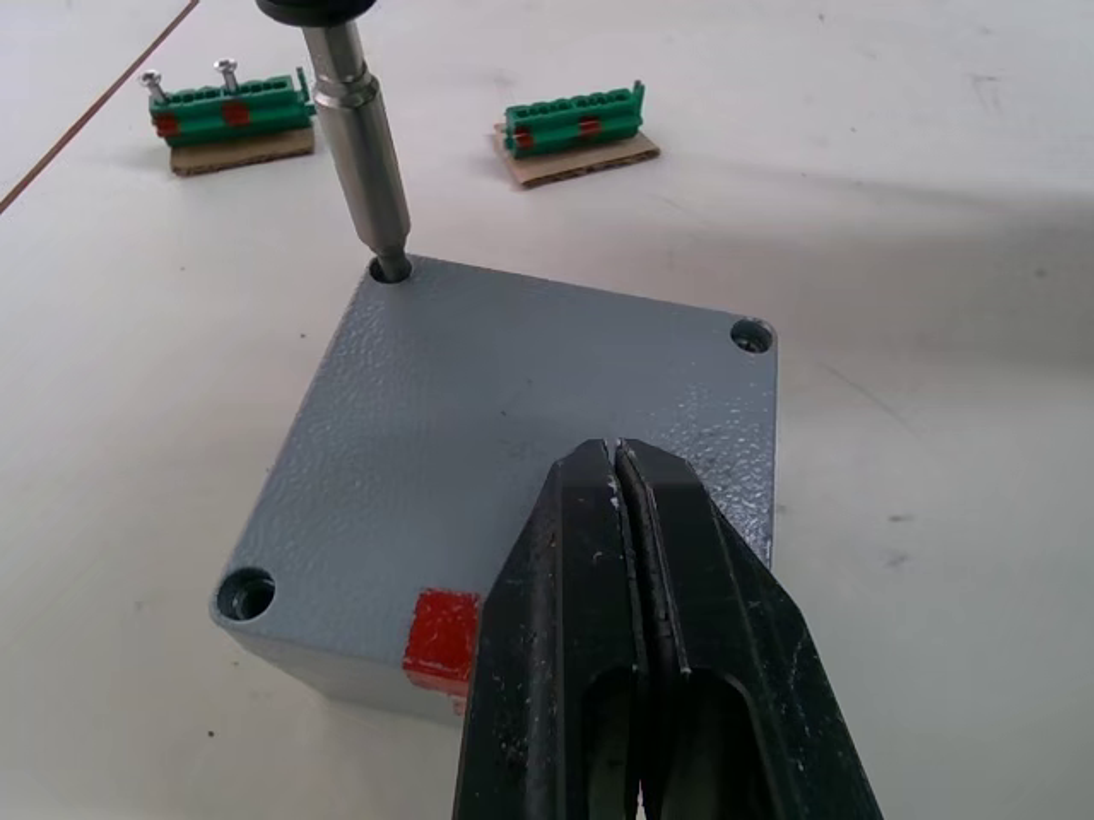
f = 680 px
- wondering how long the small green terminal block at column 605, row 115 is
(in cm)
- Around 4.8 centimeters
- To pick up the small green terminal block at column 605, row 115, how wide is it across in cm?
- Around 1.5 centimeters
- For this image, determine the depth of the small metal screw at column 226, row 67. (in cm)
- Around 20.0 centimeters
